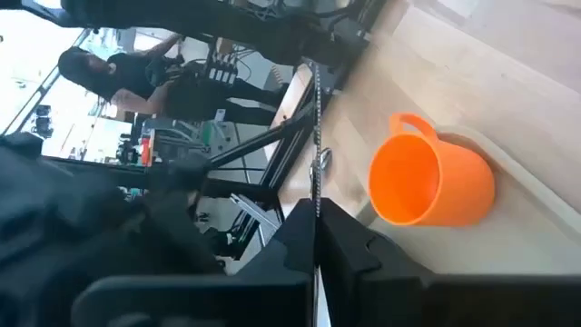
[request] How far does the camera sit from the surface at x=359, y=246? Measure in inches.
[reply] 2.7in from the camera.
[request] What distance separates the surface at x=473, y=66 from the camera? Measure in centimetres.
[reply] Approximately 32.0cm.
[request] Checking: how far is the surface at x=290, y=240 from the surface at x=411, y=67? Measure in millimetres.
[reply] The distance is about 395mm.
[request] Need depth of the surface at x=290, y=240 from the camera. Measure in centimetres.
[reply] About 7.1cm from the camera.
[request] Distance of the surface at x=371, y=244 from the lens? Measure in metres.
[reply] That's 0.070m.
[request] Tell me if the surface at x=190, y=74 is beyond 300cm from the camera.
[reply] No
